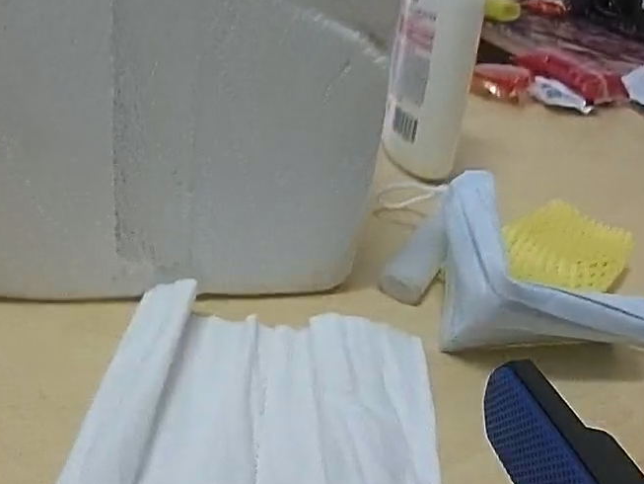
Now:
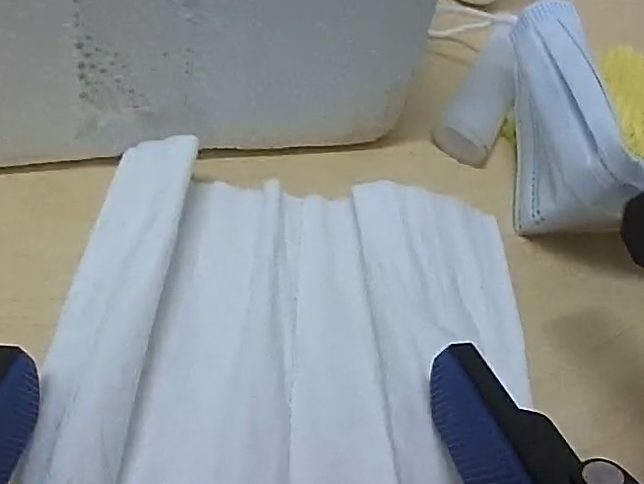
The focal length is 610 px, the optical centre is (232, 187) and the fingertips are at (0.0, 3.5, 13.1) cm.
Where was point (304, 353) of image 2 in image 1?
[268, 423]
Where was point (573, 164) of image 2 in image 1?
[471, 292]
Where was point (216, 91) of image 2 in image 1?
[211, 251]
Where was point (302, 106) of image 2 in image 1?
[273, 262]
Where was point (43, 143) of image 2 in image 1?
[87, 283]
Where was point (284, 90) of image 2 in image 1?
[259, 250]
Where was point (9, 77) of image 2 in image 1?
[66, 233]
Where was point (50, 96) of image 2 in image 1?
[94, 249]
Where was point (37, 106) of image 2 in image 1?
[85, 256]
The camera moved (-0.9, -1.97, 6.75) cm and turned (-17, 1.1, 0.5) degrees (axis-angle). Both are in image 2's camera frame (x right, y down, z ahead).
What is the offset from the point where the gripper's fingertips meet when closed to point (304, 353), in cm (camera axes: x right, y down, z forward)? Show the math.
Match in image 1: (268, 423)
Lens distortion: too large to triangulate
Depth ≈ 14.1 cm
Right of the camera = (x − centre x) × depth ÷ focal length = (304 − 232) × 14.1 ÷ 610 = 1.7 cm
Down from the camera = (y − centre y) × depth ÷ focal length = (353 − 187) × 14.1 ÷ 610 = 3.8 cm
Offset = (right, down, depth) − fingertips = (1.7, 3.8, 14.1) − (0.0, 3.5, 13.1) = (1.7, 0.3, 1.0) cm
Between the fingers? maybe
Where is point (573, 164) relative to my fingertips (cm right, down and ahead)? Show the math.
Match in image 1: (471, 292)
Lens distortion: too large to triangulate
Depth ≈ 15.2 cm
Right of the camera ≈ 9.6 cm
Down from the camera ≈ -0.7 cm
Offset = (right, down, depth) − fingertips = (9.6, -0.7, 15.2) − (0.0, 3.5, 13.1) = (9.6, -4.2, 2.1) cm
Between the fingers? no
